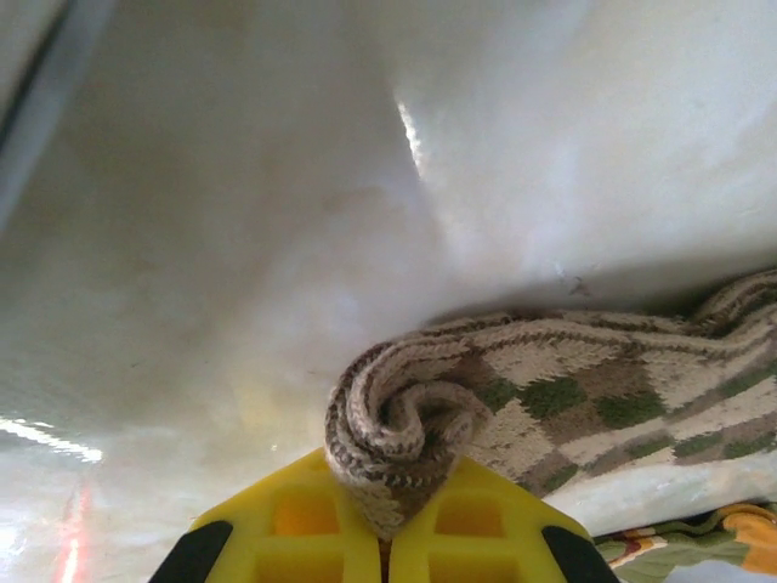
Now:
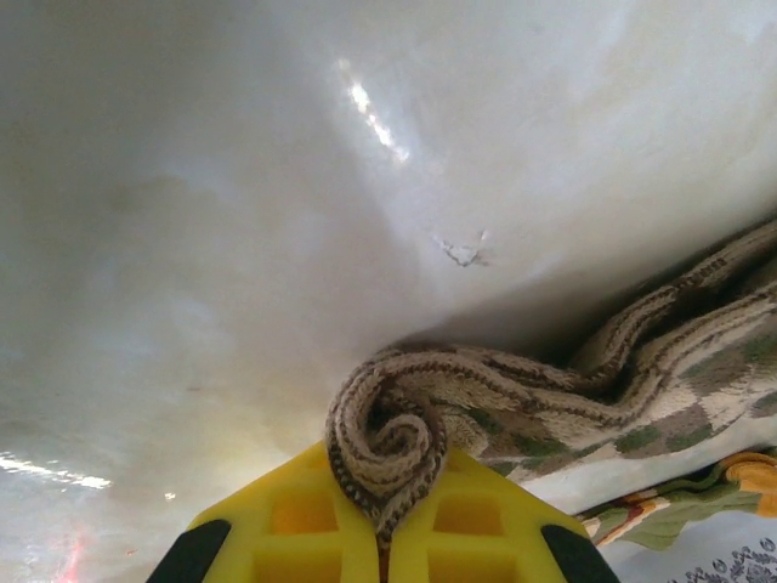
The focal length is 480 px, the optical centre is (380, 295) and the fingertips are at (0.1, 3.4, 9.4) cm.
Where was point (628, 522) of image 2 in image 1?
[623, 557]
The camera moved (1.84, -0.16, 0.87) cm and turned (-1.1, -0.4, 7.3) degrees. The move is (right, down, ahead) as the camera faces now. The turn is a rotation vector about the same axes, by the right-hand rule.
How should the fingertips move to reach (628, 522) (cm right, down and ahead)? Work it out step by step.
In image 1: (623, 557)
Lens distortion: small, but there's too little parallax to triangulate reliably
Depth by eye ≈ 27.2 cm
Right of the camera ≈ 14.3 cm
Down from the camera ≈ 13.1 cm
From the fingertips = (right, down, depth) - fingertips = (14.3, 13.1, 27.2) - (0.1, 3.4, 9.4) = (14.2, 9.7, 17.8) cm
Is that point where the fingertips would close? no
